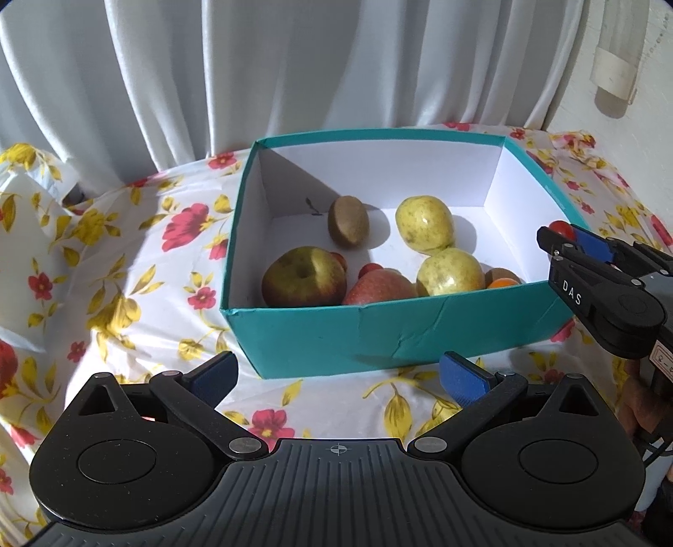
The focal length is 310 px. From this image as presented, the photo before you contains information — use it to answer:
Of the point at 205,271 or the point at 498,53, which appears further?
the point at 498,53

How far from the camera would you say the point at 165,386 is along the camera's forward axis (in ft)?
0.271

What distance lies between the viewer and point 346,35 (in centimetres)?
36.4

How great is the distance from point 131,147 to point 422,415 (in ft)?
1.778

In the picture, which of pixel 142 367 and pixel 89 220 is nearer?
pixel 142 367

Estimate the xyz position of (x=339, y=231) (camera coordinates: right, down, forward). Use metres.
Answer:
(0.003, -0.046, 0.313)

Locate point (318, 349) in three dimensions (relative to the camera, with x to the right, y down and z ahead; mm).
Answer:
(-12, 46, 201)

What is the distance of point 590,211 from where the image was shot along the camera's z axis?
0.388 m

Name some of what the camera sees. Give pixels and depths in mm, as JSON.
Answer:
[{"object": "floral table", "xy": [126, 261], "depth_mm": 338}]

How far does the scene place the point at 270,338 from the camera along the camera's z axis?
0.610 ft

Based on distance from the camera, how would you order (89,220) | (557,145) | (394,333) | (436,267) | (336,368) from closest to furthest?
(394,333)
(336,368)
(436,267)
(89,220)
(557,145)

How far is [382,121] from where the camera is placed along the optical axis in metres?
0.505

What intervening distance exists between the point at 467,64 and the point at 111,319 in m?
0.654

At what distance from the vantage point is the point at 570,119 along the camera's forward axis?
501 millimetres

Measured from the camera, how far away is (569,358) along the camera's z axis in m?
0.235

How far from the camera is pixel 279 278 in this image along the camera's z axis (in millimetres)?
244

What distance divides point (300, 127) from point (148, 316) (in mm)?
366

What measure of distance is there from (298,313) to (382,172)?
0.754 feet
